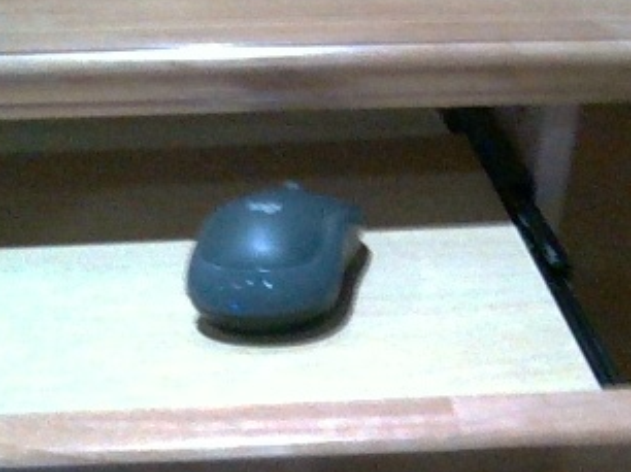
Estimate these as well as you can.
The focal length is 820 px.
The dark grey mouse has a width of 2.1 inches.
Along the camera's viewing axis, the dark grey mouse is 10.9 inches out.
